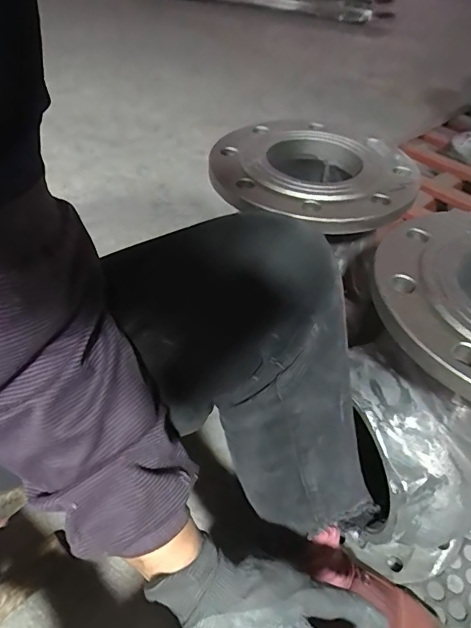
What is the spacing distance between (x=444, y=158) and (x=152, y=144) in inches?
35.50

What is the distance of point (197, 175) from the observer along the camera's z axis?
127.7 centimetres

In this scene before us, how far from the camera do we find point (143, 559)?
0.903 feet

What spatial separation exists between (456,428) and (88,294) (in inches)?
11.49

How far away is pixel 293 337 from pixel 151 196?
1001mm

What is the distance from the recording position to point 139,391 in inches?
10.29

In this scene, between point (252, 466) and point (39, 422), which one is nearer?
point (39, 422)

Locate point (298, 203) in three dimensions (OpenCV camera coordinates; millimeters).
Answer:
(58, -102, 395)

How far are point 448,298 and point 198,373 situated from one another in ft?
0.595

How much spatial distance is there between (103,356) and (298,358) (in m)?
0.121

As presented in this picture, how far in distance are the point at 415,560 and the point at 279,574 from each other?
302 mm

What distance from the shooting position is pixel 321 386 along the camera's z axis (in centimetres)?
30.6

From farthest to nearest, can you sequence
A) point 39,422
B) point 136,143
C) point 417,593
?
1. point 136,143
2. point 417,593
3. point 39,422

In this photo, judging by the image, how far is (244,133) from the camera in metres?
0.497

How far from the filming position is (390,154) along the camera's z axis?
0.467 metres

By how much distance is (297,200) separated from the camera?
1.297 ft

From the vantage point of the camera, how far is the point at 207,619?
0.277 m

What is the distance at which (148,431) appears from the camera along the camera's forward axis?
0.261 meters

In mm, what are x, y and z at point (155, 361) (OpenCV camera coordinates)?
(-52, 31, 281)

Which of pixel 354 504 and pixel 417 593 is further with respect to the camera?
pixel 417 593

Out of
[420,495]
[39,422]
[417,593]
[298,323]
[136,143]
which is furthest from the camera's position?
[136,143]

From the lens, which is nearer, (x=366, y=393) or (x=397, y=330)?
(x=397, y=330)

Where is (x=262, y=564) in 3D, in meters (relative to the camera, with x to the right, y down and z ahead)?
(0.020, 0.179, 0.307)
